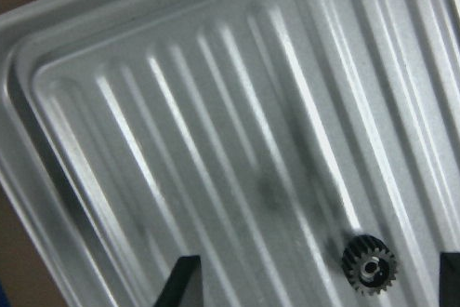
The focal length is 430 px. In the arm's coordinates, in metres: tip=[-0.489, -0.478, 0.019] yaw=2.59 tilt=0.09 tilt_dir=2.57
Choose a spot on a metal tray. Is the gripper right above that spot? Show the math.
Metal tray: at (172, 168)
Spot straight below the gripper: (307, 237)
Gap right in the picture ≈ -0.056 m
Gap up in the picture ≈ 0.034 m
Picture right, in the arm's axes = (cos(yaw), sin(yaw)) = (cos(2.59), sin(2.59)) = (-0.852, 0.524)
Picture up, in the arm's axes = (-sin(yaw), cos(yaw)) = (-0.524, -0.852)
Move = gap right × picture right + gap up × picture up = -0.056 × (-0.852, 0.524) + 0.034 × (-0.524, -0.852) = (0.030, -0.058) m
Goal = tip + move = (-0.489, -0.478) + (0.030, -0.058) = (-0.459, -0.536) m
Length of the move = √(0.030² + (-0.058)²) = 0.065 m
Lined up (within 0.02 m)? 0.065 ≥ 0.02, so no
